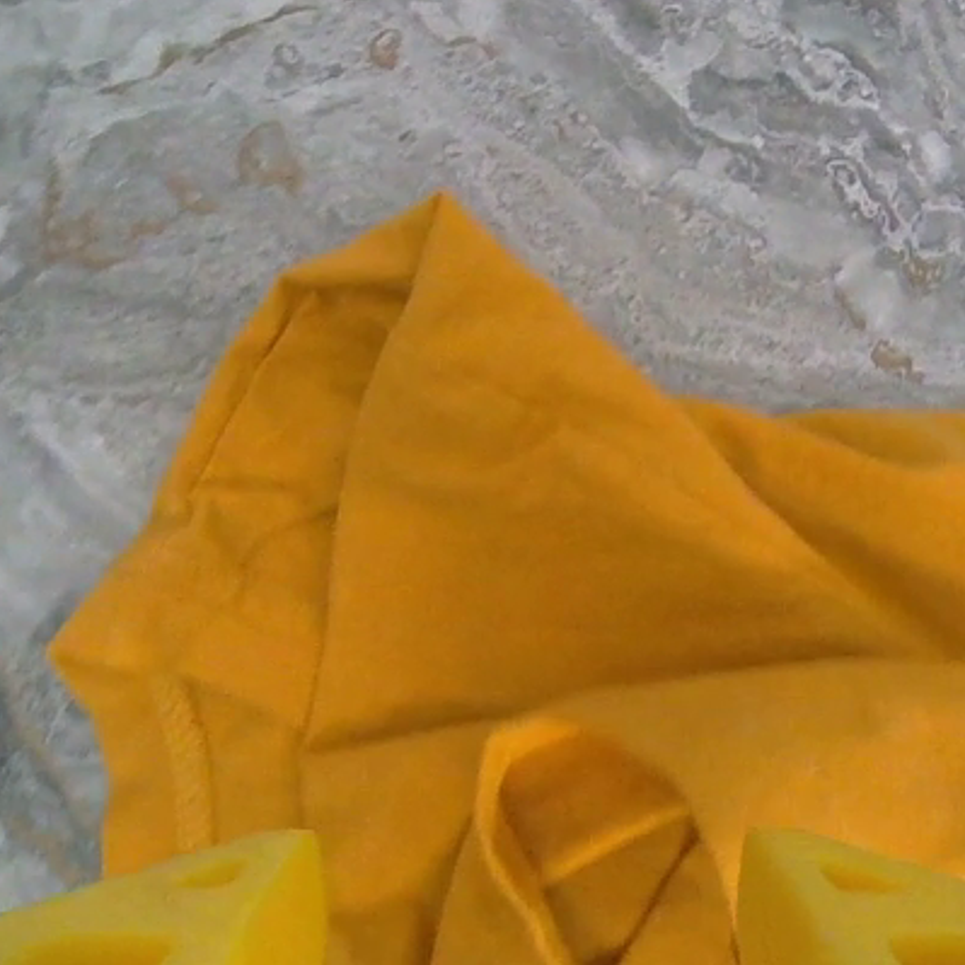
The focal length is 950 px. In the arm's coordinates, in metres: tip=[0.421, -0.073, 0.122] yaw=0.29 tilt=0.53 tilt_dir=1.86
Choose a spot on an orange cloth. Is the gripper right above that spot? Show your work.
Orange cloth: at (487, 610)
Where the gripper would land: (528, 760)
Offset right in the image ≈ -0.008 m
Offset up in the image ≈ 0.026 m
Image right, in the arm's axes = (cos(yaw), sin(yaw)) = (cos(0.29), sin(0.29)) = (0.958, 0.286)
Image up, in the arm's axes = (-sin(yaw), cos(yaw)) = (-0.286, 0.958)
Move = offset right × image right + offset up × image up = -0.008 × (0.958, 0.286) + 0.026 × (-0.286, 0.958) = (-0.015, 0.023) m
Target = tip + move = (0.421, -0.073) + (-0.015, 0.023) = (0.406, -0.050) m
Length of the move = √((-0.015)² + 0.023²) = 0.027 m
Lined up (within 0.02 m)? 0.027 ≥ 0.02, so no
